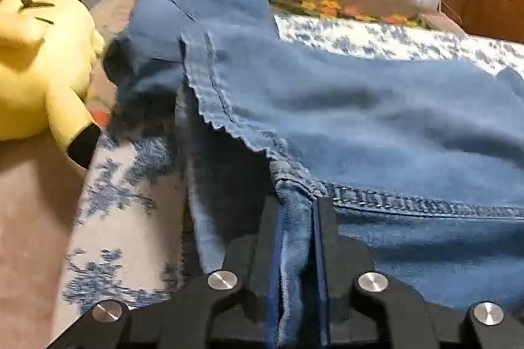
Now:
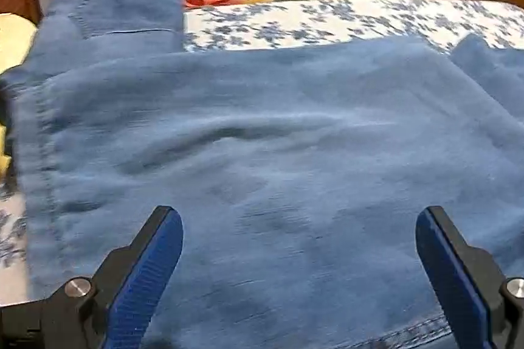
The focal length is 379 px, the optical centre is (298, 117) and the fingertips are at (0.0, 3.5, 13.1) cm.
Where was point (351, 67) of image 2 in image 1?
[431, 77]
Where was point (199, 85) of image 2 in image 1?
[322, 70]
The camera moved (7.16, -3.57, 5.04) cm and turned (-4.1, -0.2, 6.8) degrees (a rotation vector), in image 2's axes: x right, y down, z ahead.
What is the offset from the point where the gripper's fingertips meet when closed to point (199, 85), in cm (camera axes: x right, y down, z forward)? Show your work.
Match in image 1: (322, 70)
Lens distortion: small
Without the rotation = (322, 70) rotated by (4.1, 0.2, -6.8) degrees = (316, 40)
Shift in x = 316 - 199 = 117 px
Pixels from centre = 316 - 298 = 18 px
Depth = (focal length · move right - pixels from centre · move ahead) / shift = (379 · 7.16 - 18 · 5.04) / 117 = (2713.64 - 90.72) / 117 = 2622.92 / 117 = 22.4 cm
Right of the camera ≈ -6.0 cm
Down from the camera ≈ -2.0 cm
From the fingertips = (right, down, depth) - fingertips = (-6.0, -2.0, 22.4) - (0.0, 3.5, 13.1) = (-6.0, -5.5, 9.3) cm
Would closing now pinch that exact spot? no
